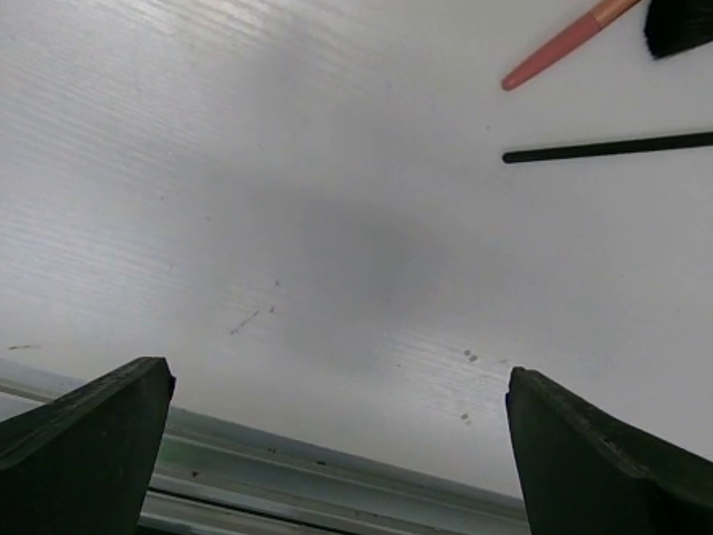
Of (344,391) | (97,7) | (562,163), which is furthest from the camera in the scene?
(344,391)

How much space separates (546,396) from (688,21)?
26.8cm

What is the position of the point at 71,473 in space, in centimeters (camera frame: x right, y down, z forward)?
(-4.6, 3.3, 10.0)

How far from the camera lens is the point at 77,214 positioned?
0.313 m

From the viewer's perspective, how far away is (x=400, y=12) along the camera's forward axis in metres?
0.300

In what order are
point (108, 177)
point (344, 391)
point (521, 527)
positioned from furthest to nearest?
point (521, 527) > point (344, 391) > point (108, 177)

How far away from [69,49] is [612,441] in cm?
28.7

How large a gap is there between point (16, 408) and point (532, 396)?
1.032 ft

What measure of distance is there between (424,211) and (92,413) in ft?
0.799

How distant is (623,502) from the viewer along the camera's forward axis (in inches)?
3.24

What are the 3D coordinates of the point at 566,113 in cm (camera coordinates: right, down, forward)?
(10.6, -7.8, 32.3)

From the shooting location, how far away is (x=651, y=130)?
33.1cm

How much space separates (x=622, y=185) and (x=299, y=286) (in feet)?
0.593

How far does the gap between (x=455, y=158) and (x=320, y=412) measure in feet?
0.526

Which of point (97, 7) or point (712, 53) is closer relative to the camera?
point (97, 7)

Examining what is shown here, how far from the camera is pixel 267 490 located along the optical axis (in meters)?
0.385

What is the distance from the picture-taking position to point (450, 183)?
0.328 meters

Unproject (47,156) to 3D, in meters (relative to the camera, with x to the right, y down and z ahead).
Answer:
(-0.147, -0.053, 0.303)

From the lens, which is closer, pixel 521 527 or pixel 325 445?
pixel 325 445

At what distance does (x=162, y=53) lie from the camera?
0.968 feet

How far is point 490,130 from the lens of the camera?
32.2 cm

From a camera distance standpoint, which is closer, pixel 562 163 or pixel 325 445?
pixel 562 163

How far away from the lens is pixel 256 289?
33.5cm
